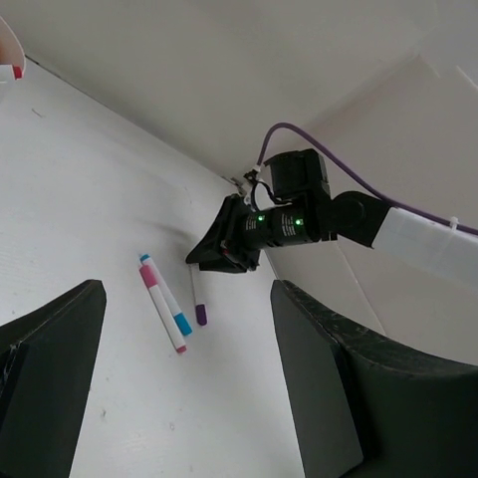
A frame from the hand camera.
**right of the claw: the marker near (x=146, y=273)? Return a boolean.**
False

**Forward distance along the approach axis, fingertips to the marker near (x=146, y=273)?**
Roughly 0.211 m

